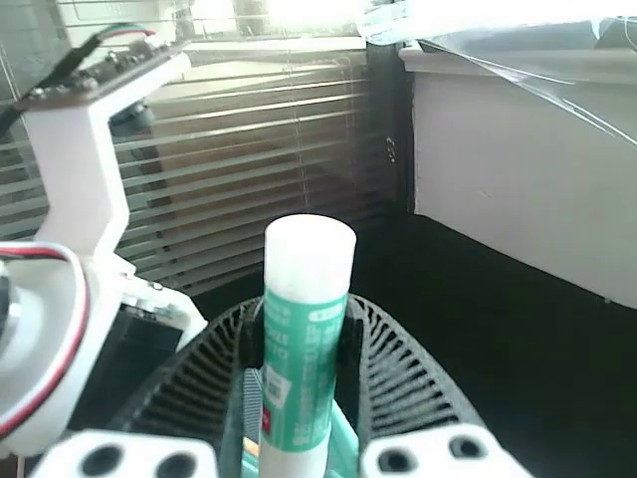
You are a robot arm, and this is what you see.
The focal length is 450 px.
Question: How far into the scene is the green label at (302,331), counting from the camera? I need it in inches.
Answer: 5 inches

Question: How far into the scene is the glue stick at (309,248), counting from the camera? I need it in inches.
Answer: 4 inches

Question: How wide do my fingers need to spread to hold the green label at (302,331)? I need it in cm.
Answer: 2 centimetres

